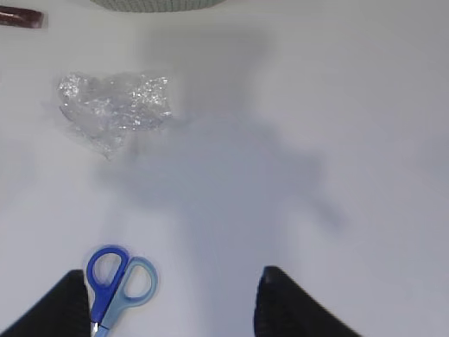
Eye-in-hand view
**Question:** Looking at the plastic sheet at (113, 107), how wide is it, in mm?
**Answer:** Just about 83 millimetres.

